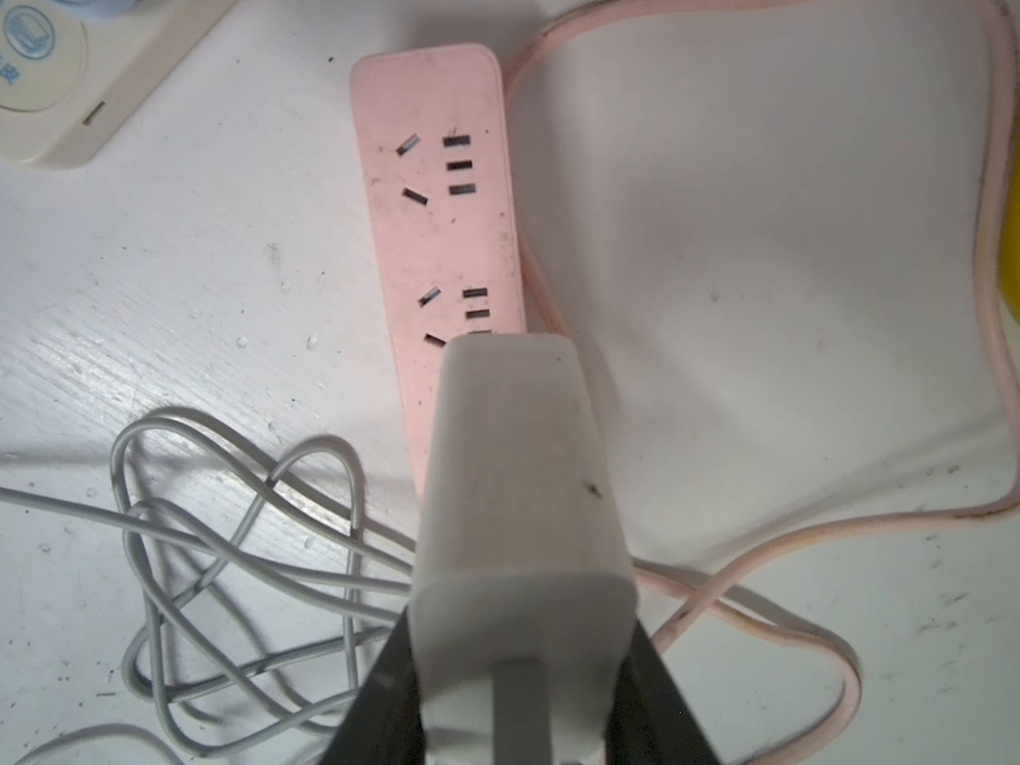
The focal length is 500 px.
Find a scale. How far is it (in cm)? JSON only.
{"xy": [40, 9], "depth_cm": 13.6}
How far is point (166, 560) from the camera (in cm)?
19.8
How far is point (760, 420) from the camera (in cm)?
21.6
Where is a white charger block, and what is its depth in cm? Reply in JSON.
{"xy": [521, 578], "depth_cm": 6.7}
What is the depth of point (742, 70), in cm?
18.2
